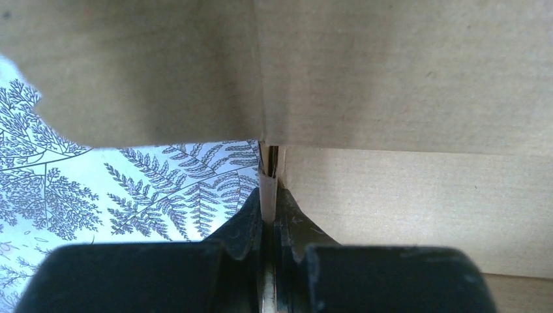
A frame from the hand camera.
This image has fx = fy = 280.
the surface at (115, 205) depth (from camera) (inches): 6.7
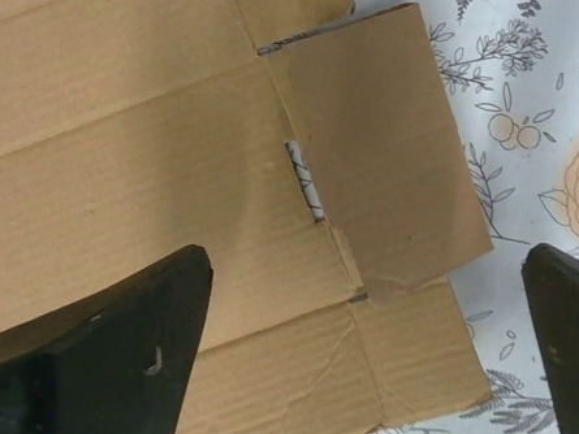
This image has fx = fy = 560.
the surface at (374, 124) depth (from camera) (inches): 7.5
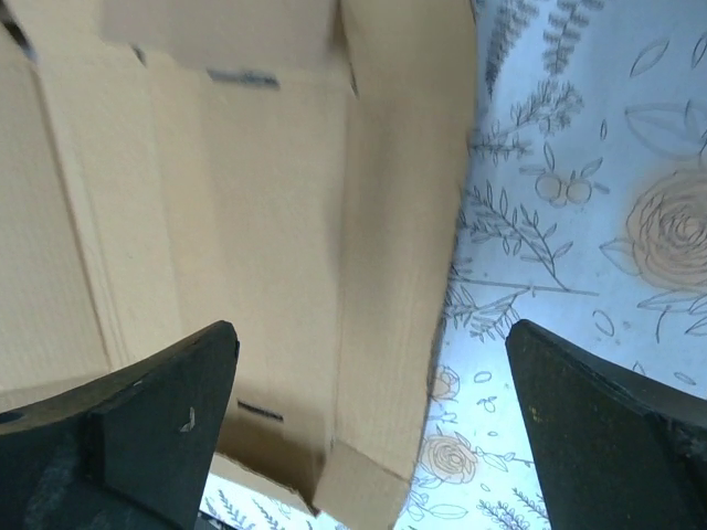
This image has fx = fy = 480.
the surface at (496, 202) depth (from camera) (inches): 7.1
